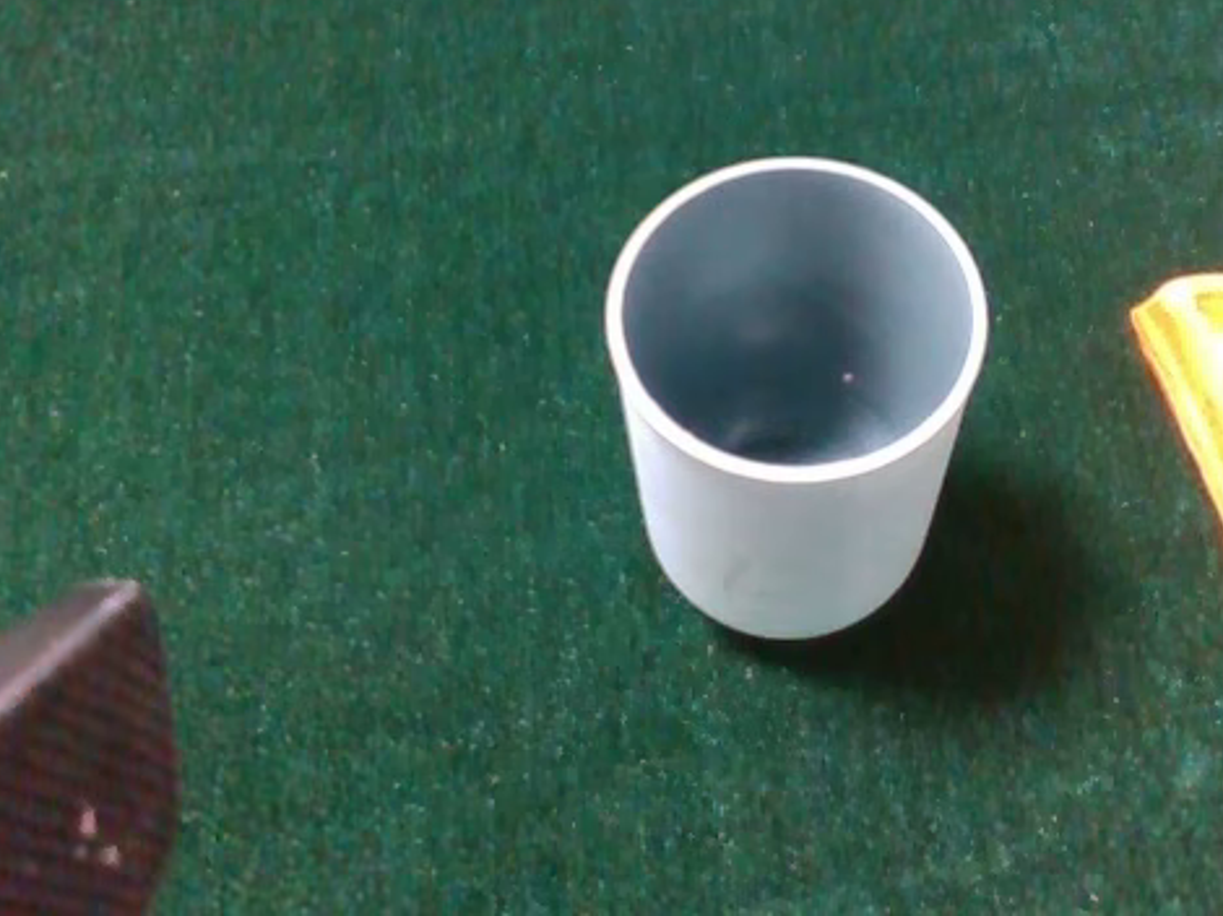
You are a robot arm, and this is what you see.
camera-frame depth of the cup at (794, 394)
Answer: 38.0 cm
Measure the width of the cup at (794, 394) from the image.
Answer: 6.8 cm
